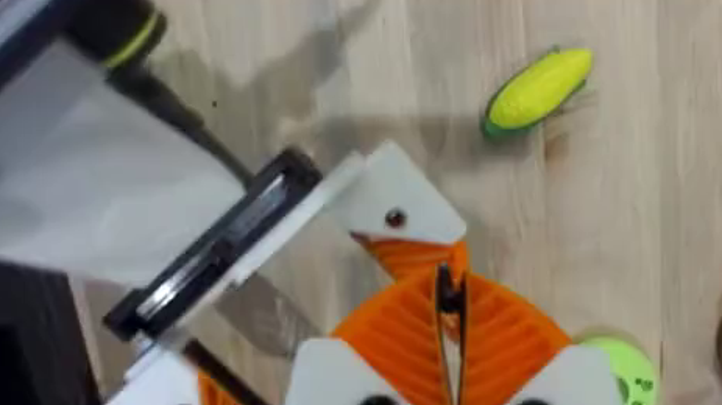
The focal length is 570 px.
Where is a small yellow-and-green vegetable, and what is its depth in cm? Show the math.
Location: (537, 91)
Edge pixels: (483, 130), (589, 53)
Apparent span = √((589 - 483)² + (130 - 53)²) = 131 px
Physical span ≈ 9.0 cm
Depth = focal length · physical span / apparent span = 570 · 9.0 / 131 = 39.2 cm
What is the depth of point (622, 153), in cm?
43.9
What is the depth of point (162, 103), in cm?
23.1
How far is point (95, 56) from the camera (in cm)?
12.6
